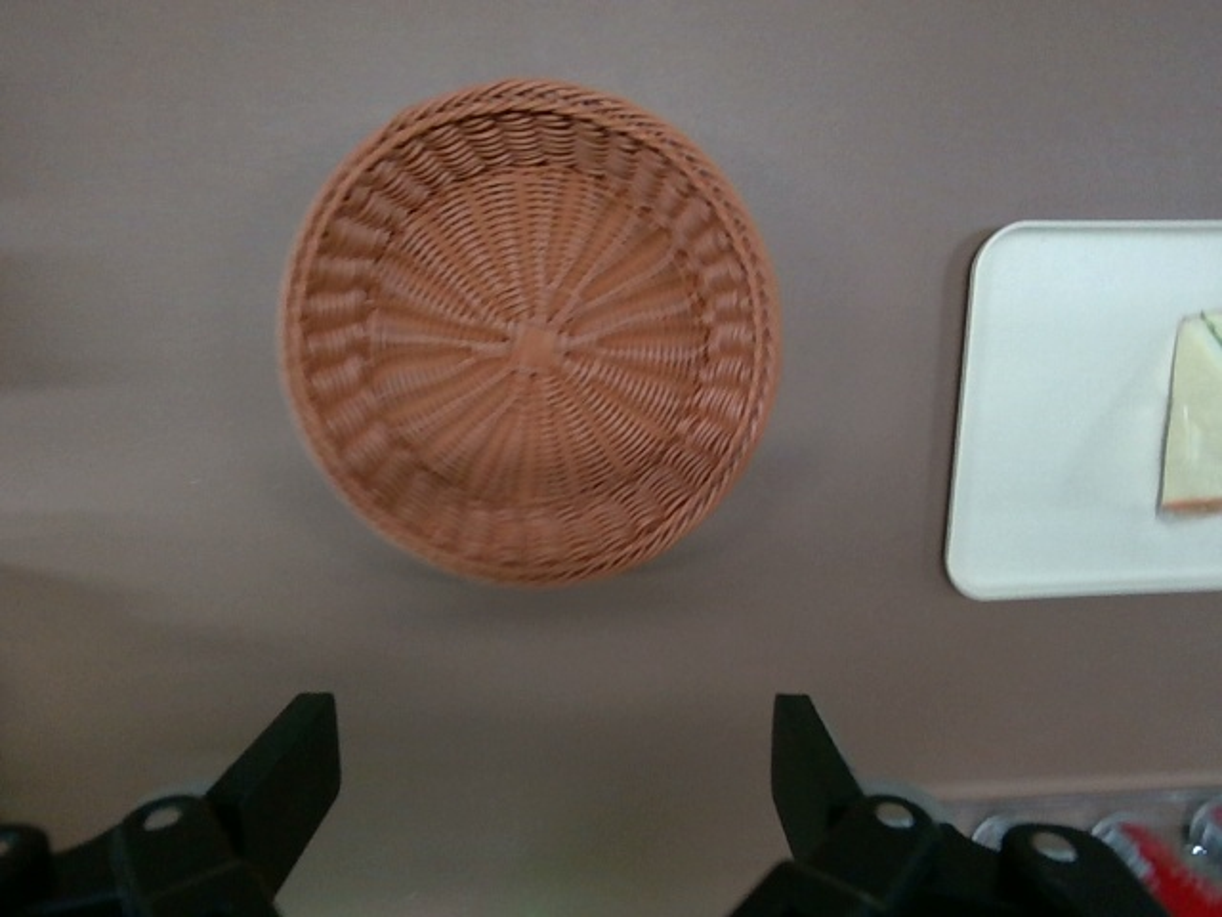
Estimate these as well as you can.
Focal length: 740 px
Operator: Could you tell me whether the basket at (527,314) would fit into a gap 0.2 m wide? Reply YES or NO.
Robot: NO.
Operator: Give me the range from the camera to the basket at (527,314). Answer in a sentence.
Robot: In camera coordinates, the basket at (527,314) has a depth of 0.470 m.
